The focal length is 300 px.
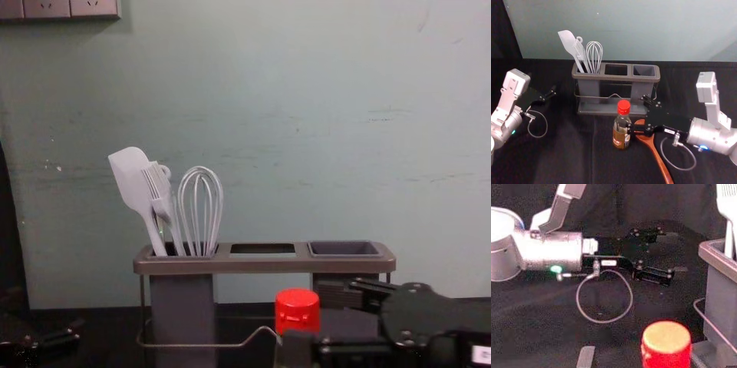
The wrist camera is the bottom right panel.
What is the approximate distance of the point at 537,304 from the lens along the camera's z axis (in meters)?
0.531

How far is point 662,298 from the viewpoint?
0.525 meters

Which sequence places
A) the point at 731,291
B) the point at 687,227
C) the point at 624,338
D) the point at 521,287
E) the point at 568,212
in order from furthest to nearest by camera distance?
the point at 687,227 → the point at 568,212 → the point at 521,287 → the point at 624,338 → the point at 731,291

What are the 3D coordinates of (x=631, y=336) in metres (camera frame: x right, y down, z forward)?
(0.027, 0.087, 0.445)

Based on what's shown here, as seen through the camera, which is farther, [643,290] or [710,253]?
[643,290]

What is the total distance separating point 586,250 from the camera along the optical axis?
1.416ft

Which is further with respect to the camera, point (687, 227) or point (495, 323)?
point (687, 227)

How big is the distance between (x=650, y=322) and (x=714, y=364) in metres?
0.123

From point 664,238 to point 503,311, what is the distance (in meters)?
0.294

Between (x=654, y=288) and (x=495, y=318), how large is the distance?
0.900 feet

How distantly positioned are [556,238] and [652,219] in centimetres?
54.7

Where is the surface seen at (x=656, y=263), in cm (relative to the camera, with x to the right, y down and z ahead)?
(9.3, -2.7, 64.3)

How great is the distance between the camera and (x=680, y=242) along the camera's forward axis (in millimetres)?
762

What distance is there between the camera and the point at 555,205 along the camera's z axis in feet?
1.191

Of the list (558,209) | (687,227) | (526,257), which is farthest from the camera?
(687,227)

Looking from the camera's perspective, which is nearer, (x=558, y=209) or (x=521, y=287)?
(x=558, y=209)

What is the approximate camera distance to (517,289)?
57.7cm

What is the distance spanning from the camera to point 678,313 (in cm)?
48.7

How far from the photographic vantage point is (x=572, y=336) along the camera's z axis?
1.490 ft

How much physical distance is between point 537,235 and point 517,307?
17.2 cm

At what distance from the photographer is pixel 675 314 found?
1.585ft

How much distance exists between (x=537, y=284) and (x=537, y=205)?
0.323 m

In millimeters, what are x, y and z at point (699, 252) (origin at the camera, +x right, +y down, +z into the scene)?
(97, -27, 332)
